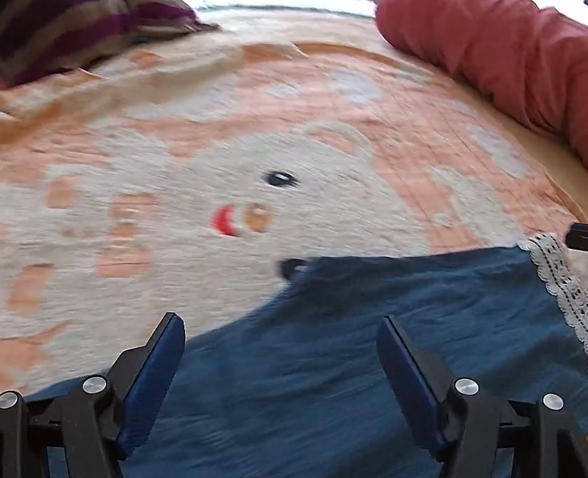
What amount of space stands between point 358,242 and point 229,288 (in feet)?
0.397

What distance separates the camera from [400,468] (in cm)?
15.4

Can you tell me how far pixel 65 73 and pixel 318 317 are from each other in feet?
2.040

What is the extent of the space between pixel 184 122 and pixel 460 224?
364 millimetres

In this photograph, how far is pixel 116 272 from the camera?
242mm

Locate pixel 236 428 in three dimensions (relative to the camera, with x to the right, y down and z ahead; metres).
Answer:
(-0.032, 0.109, 0.164)

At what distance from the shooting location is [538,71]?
0.462 metres

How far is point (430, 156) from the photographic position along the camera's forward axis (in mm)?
413

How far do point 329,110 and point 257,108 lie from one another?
0.349 feet

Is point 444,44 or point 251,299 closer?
point 251,299

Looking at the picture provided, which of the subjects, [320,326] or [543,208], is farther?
[543,208]

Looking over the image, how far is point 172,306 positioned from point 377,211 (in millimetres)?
213

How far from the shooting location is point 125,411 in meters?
0.065

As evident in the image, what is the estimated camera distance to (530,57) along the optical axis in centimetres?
46.0

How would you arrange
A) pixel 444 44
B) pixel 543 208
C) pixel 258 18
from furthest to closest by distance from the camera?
1. pixel 258 18
2. pixel 444 44
3. pixel 543 208

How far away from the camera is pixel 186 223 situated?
0.286 m

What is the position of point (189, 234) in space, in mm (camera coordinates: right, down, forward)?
(-91, -4, 277)

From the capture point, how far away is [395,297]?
23.7 centimetres

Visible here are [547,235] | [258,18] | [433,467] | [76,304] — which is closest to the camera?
[433,467]

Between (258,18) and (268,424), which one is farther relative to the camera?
(258,18)

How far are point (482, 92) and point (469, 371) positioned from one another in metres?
0.678

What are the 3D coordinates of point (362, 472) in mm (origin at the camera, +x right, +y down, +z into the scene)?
(42, 136, 153)

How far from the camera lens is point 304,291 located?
22.6 cm
